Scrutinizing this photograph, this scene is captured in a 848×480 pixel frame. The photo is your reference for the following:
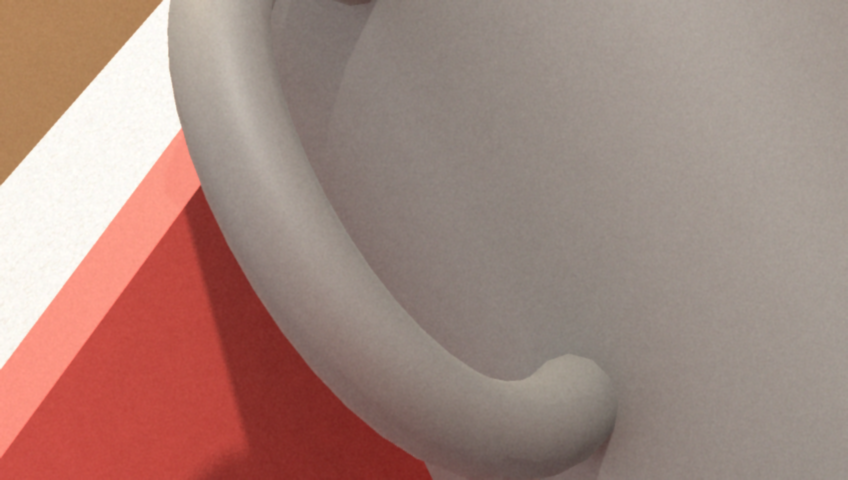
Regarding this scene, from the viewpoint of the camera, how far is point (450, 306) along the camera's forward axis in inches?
9.73

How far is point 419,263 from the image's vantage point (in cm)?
24.9

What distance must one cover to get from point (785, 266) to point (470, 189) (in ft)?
0.109

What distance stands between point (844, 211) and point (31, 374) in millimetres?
105

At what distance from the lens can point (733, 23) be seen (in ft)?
0.780

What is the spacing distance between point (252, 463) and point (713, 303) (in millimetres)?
90

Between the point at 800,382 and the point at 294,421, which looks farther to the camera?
the point at 294,421

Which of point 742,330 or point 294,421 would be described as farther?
point 294,421

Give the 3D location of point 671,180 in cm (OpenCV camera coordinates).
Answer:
(2.5, -0.6, 23.5)

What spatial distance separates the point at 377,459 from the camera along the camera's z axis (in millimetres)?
321

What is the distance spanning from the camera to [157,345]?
0.961 feet

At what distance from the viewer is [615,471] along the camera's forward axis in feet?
0.780

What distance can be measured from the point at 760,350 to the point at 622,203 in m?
0.020

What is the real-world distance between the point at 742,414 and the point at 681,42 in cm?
3.8

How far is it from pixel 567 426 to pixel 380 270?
0.036 m

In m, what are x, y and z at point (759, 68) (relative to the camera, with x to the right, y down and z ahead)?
(0.034, -0.017, 0.237)

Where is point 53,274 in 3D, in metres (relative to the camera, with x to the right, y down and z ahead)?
(-0.086, 0.008, 0.552)

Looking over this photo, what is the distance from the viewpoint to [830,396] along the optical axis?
23.1cm

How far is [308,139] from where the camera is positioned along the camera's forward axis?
259 mm

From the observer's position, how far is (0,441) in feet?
0.917
